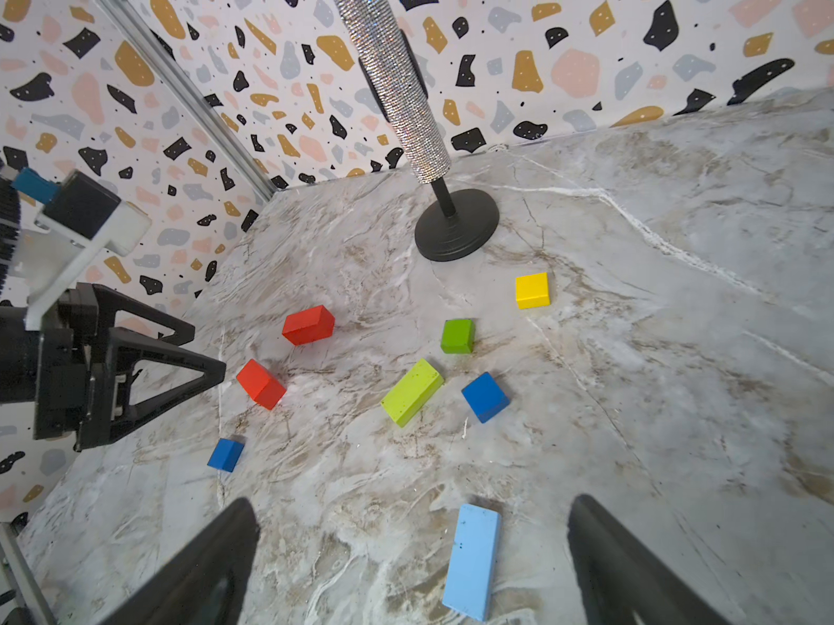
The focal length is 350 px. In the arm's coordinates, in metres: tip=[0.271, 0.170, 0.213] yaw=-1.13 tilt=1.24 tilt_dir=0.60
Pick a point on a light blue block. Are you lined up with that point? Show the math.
Light blue block: pixel (471, 562)
Going straight down, the gripper lands at: (538, 597)
Offset right in the image ≈ -0.038 m
Offset up in the image ≈ 0.019 m
Image right, in the arm's axes = (cos(yaw), sin(yaw)) = (cos(-1.13), sin(-1.13)) = (0.427, -0.904)
Image up, in the arm's axes = (-sin(yaw), cos(yaw)) = (0.904, 0.427)
Move = offset right * image right + offset up * image up = -0.038 * (0.427, -0.904) + 0.019 * (0.904, 0.427) = (0.001, 0.042) m
Goal = tip + move = (0.271, 0.170) + (0.001, 0.042) = (0.272, 0.212) m
Length of the move = sqrt(0.001^2 + 0.042^2) = 0.042 m
Lined up (within 0.02 m)? 0.042 >= 0.02, so no
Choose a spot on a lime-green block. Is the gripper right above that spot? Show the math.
Lime-green block: pixel (419, 384)
Going straight down, the gripper lands at: (538, 597)
Offset right in the image ≈ -0.073 m
Offset up in the image ≈ 0.158 m
Image right, in the arm's axes = (cos(yaw), sin(yaw)) = (cos(-1.13), sin(-1.13)) = (0.427, -0.904)
Image up, in the arm's axes = (-sin(yaw), cos(yaw)) = (0.904, 0.427)
Move = offset right * image right + offset up * image up = -0.073 * (0.427, -0.904) + 0.158 * (0.904, 0.427) = (0.112, 0.133) m
Goal = tip + move = (0.271, 0.170) + (0.112, 0.133) = (0.383, 0.303) m
Length of the move = sqrt(0.112^2 + 0.133^2) = 0.174 m
Lined up (within 0.02 m)? 0.174 >= 0.02, so no
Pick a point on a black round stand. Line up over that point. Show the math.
Black round stand: pixel (458, 224)
Going straight down, the gripper lands at: (538, 597)
Offset right in the image ≈ -0.009 m
Offset up in the image ≈ 0.351 m
Image right, in the arm's axes = (cos(yaw), sin(yaw)) = (cos(-1.13), sin(-1.13)) = (0.427, -0.904)
Image up, in the arm's axes = (-sin(yaw), cos(yaw)) = (0.904, 0.427)
Move = offset right * image right + offset up * image up = -0.009 * (0.427, -0.904) + 0.351 * (0.904, 0.427) = (0.313, 0.158) m
Goal = tip + move = (0.271, 0.170) + (0.313, 0.158) = (0.584, 0.328) m
Length of the move = sqrt(0.313^2 + 0.158^2) = 0.351 m
Lined up to begin with (within 0.02 m)? 0.351 >= 0.02, so no
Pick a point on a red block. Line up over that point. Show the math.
Red block: pixel (307, 325)
Going straight down, the gripper lands at: (538, 597)
Offset right in the image ≈ -0.219 m
Offset up in the image ≈ 0.268 m
Image right, in the arm's axes = (cos(yaw), sin(yaw)) = (cos(-1.13), sin(-1.13)) = (0.427, -0.904)
Image up, in the arm's axes = (-sin(yaw), cos(yaw)) = (0.904, 0.427)
Move = offset right * image right + offset up * image up = -0.219 * (0.427, -0.904) + 0.268 * (0.904, 0.427) = (0.149, 0.312) m
Goal = tip + move = (0.271, 0.170) + (0.149, 0.312) = (0.420, 0.482) m
Length of the move = sqrt(0.149^2 + 0.312^2) = 0.346 m
Lined up to begin with (within 0.02 m)? 0.346 >= 0.02, so no
